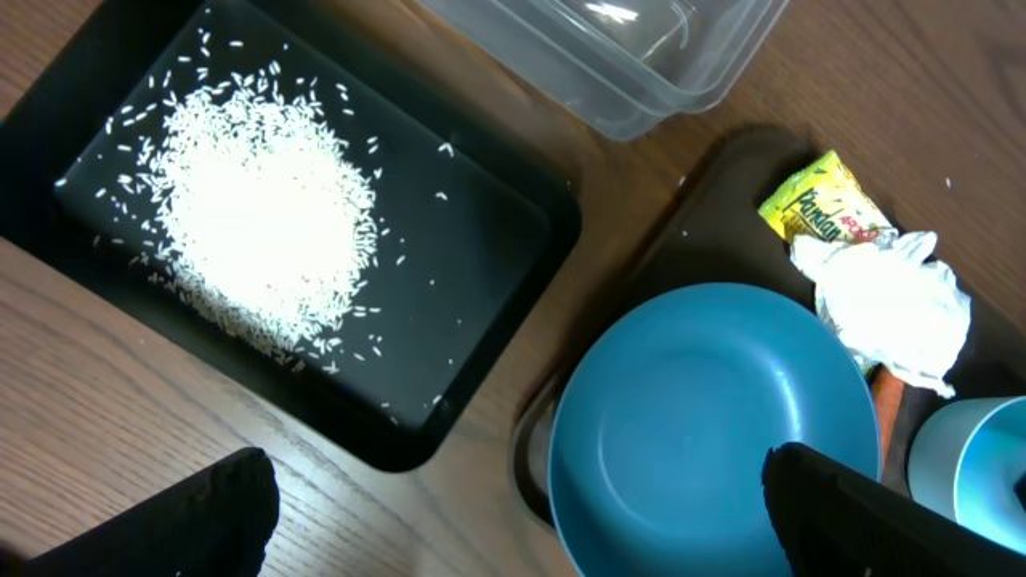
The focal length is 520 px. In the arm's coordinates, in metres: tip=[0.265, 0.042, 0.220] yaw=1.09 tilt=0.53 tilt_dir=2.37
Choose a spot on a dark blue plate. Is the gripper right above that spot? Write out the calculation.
Dark blue plate: at (717, 377)
Spot straight below the gripper: (451, 361)
Error right in the image ≈ 0.173 m
Error up in the image ≈ -0.010 m
Image right, in the arm's axes = (cos(yaw), sin(yaw)) = (cos(1.09), sin(1.09)) = (0.462, 0.887)
Image up, in the arm's axes = (-sin(yaw), cos(yaw)) = (-0.887, 0.462)
Move = error right × image right + error up × image up = 0.173 × (0.462, 0.887) + (-0.010) × (-0.887, 0.462) = (0.089, 0.149) m
Target = tip + move = (0.265, 0.042) + (0.089, 0.149) = (0.354, 0.191) m
Distance to move = √(0.089² + 0.149²) = 0.174 m
Lined up (within 0.02 m)? 0.174 ≥ 0.02, so no
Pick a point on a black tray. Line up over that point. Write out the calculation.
Black tray: at (486, 241)
Spot straight below the gripper: (451, 361)
Error right in the image ≈ 0.021 m
Error up in the image ≈ 0.075 m
Image right, in the arm's axes = (cos(yaw), sin(yaw)) = (cos(1.09), sin(1.09)) = (0.462, 0.887)
Image up, in the arm's axes = (-sin(yaw), cos(yaw)) = (-0.887, 0.462)
Move = error right × image right + error up × image up = 0.021 × (0.462, 0.887) + 0.075 × (-0.887, 0.462) = (-0.057, 0.053) m
Target = tip + move = (0.265, 0.042) + (-0.057, 0.053) = (0.208, 0.095) m
Distance to move = √((-0.057)² + 0.053²) = 0.078 m
Lined up before moving (within 0.02 m)? 0.078 ≥ 0.02, so no
